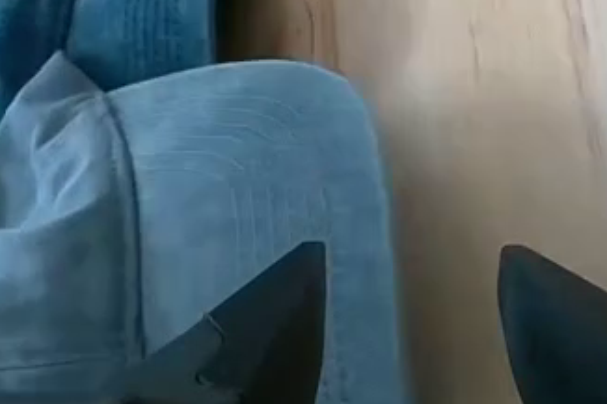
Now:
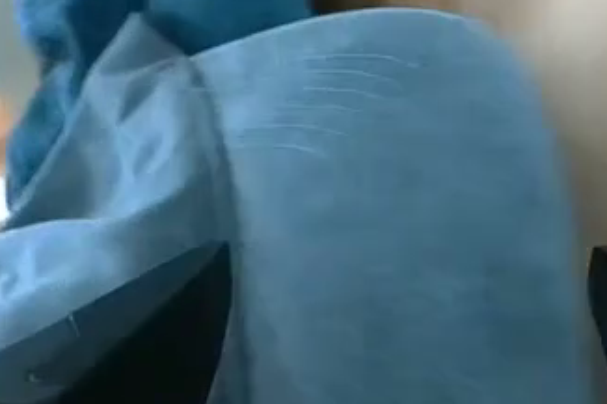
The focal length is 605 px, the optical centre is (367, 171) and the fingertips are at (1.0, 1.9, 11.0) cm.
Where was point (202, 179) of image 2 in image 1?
[113, 196]
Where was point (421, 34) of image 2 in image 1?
[303, 83]
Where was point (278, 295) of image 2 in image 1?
[176, 294]
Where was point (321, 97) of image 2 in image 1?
[219, 131]
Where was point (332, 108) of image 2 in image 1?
[227, 140]
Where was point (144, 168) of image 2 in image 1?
[59, 186]
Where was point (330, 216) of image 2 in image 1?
[218, 228]
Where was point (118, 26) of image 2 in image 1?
[42, 62]
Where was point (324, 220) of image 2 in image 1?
[213, 231]
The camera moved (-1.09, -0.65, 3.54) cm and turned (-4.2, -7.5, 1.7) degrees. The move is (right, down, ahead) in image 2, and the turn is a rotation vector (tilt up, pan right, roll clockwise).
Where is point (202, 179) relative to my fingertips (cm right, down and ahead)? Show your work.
Same point in image 1: (113, 196)
Lens distortion: small
Without the rotation = (113, 196) rotated by (4.2, 7.5, -1.7) degrees = (202, 157)
Shift in y = 157 - 179 = -22 px
Pixels from centre = 157 - 171 = -14 px
Depth = (focal length * move down - pixels from centre * move ahead) / shift = (605 * (-0.65) - (-14) * 3.54) / (-22) = (-393.25 - (-49.56)) / (-22) = -343.69 / (-22) = 15.6 cm
Right of the camera = (x - centre x) * depth / focal length = (202 - 367) * 15.6 / 605 = -4.3 cm
Down from the camera = (y - centre y) * depth / focal length = (179 - 171) * 15.6 / 605 = 0.2 cm
From the fingertips = (right, down, depth) - fingertips = (-4.3, 0.2, 15.6) - (1.0, 1.9, 11.0) = (-5.3, -1.7, 4.6) cm
Between the fingers? no
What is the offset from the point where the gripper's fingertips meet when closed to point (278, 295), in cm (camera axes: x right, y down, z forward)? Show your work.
Same point in image 1: (176, 294)
Lens distortion: small
Without the rotation = (176, 294) rotated by (4.2, 7.5, -1.7) degrees = (265, 249)
Shift in y = 249 - 295 = -46 px
Pixels from centre = 249 - 171 = 78 px
Depth = (focal length * move down - pixels from centre * move ahead) / shift = (605 * (-0.65) - 78 * 3.54) / (-46) = (-393.25 - 276.12) / (-46) = -669.37 / (-46) = 14.6 cm
Right of the camera = (x - centre x) * depth / focal length = (278 - 367) * 14.6 / 605 = -2.1 cm
Down from the camera = (y - centre y) * depth / focal length = (295 - 171) * 14.6 / 605 = 3.0 cm
From the fingertips = (right, down, depth) - fingertips = (-2.1, 3.0, 14.6) - (1.0, 1.9, 11.0) = (-3.1, 1.1, 3.6) cm
Between the fingers? no
